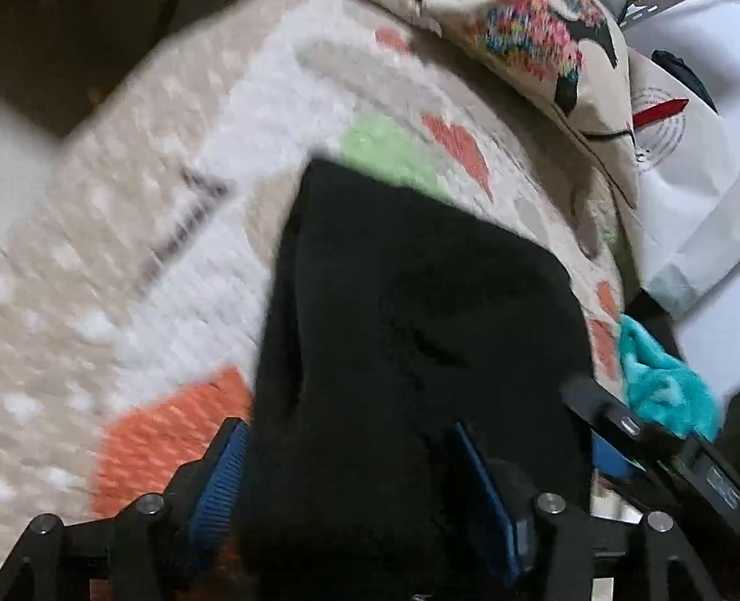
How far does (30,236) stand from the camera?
121 millimetres

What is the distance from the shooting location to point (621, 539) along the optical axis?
0.061 metres

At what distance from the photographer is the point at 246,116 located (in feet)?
0.591

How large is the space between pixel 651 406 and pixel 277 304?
1.671 ft

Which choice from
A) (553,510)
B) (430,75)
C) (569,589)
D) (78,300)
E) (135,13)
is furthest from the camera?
(135,13)

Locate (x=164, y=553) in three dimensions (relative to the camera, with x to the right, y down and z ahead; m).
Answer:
(-0.040, 0.049, 0.057)

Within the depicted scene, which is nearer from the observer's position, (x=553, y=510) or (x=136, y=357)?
(x=553, y=510)

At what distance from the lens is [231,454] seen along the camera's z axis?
0.094m

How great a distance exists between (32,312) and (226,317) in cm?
7.7

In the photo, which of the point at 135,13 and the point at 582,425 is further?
the point at 135,13

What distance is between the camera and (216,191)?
0.501 feet

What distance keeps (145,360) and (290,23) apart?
271 millimetres

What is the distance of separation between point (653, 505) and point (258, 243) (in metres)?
0.277

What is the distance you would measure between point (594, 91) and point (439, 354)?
16.39 inches

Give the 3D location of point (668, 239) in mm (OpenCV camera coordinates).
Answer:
(500, -109, 516)

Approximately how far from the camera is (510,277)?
0.161 meters

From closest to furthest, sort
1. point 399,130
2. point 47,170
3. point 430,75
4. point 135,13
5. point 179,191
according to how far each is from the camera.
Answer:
point 179,191
point 399,130
point 430,75
point 47,170
point 135,13

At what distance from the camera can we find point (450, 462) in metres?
0.106

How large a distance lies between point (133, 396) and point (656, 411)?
21.80 inches

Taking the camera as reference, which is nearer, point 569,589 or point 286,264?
point 569,589

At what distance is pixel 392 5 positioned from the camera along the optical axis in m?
0.344

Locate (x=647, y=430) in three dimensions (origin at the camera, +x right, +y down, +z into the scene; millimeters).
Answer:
(125, 56, 138)

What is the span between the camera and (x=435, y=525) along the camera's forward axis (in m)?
0.091
